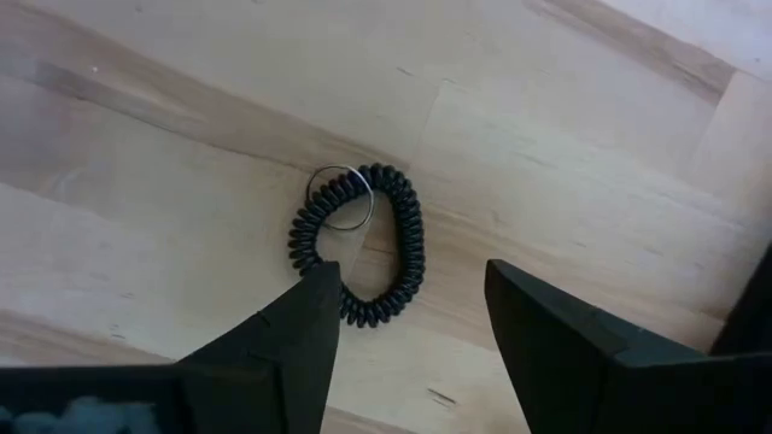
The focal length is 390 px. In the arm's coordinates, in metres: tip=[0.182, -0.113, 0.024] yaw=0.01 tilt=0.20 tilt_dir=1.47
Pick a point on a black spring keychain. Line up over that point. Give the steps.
Black spring keychain: pixel (360, 245)
Going straight down, the gripper lands at: (411, 251)
Gap right in the image ≈ -0.018 m
Gap up in the image ≈ 0.002 m
Image right, in the arm's axes = (cos(yaw), sin(yaw)) = (cos(0.01), sin(0.01)) = (1.000, 0.010)
Image up, in the arm's axes = (-sin(yaw), cos(yaw)) = (-0.010, 1.000)
Move = gap right × image right + gap up × image up = -0.018 × (1.000, 0.010) + 0.002 × (-0.010, 1.000) = (-0.018, 0.002) m
New position = tip + move = (0.182, -0.113) + (-0.018, 0.002) = (0.164, -0.111) m
Distance to move = √((-0.018)² + 0.002²) = 0.018 m
Lined up before the move (within 0.02 m)? 0.018 < 0.02, so yes
